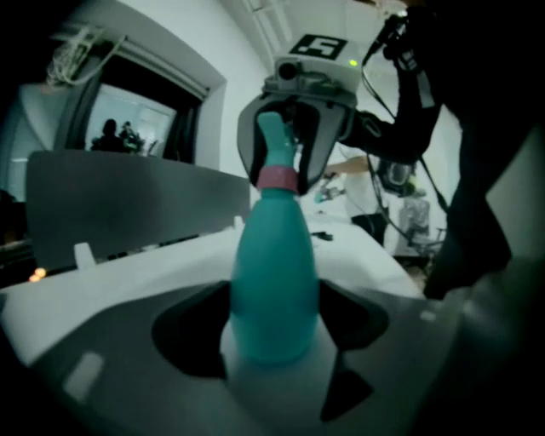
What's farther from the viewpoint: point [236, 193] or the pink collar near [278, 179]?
Point [236, 193] lies farther out.
